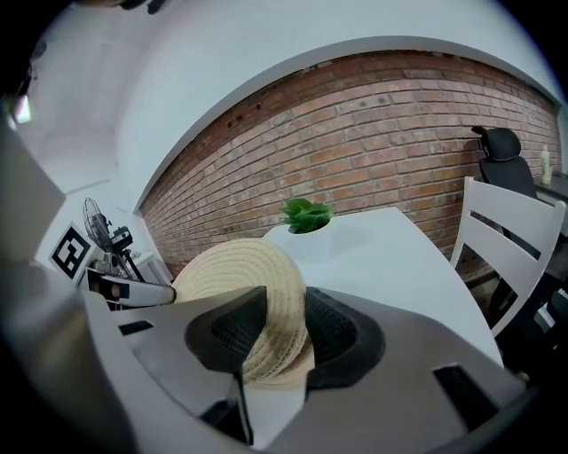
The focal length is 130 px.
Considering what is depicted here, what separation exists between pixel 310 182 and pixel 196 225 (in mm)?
1024

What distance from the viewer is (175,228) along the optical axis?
1.261 m

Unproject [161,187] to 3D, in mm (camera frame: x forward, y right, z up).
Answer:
(1108, -1318, 405)

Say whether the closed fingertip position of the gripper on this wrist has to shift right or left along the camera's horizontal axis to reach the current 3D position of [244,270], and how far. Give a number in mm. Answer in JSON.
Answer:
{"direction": "left", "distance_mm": 34}

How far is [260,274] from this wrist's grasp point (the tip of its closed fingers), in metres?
0.023

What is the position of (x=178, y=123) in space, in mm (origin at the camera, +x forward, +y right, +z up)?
(578, -650, 626)

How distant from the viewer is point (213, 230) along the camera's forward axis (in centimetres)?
98.4

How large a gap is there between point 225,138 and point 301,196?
557mm

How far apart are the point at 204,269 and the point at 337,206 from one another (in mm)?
590

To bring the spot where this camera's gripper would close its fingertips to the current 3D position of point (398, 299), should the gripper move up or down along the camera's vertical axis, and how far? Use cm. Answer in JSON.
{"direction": "down", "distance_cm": 6.6}

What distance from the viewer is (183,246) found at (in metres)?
1.328

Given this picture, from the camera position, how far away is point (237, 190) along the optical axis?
766 millimetres

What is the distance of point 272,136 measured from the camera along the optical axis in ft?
1.911

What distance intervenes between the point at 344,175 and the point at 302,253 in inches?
16.52

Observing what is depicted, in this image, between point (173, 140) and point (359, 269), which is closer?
point (359, 269)

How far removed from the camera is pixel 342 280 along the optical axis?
0.828ft

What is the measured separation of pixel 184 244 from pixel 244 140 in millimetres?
1316

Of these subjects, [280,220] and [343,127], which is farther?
[280,220]

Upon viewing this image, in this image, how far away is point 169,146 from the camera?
26.46 inches

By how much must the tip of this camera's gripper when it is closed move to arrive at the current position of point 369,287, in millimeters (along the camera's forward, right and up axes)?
(102, 162, -61)

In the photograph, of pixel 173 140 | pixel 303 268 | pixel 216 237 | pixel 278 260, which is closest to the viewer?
pixel 278 260

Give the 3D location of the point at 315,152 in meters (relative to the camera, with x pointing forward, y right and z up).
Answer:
(0.548, 0.137, 0.323)

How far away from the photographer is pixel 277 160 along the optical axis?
61.9 centimetres

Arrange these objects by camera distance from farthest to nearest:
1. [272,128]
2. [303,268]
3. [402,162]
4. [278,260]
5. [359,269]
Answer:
[272,128], [402,162], [303,268], [359,269], [278,260]

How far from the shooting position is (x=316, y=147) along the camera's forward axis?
1.764 feet

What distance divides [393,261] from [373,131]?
0.519 m

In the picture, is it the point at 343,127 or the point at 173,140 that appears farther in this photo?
the point at 173,140
